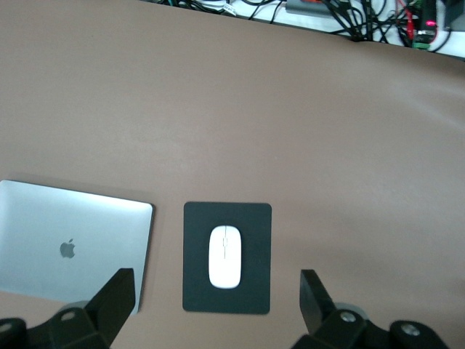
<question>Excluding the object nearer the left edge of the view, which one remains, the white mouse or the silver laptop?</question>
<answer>the white mouse</answer>
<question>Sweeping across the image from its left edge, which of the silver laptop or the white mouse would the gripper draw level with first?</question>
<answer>the silver laptop</answer>
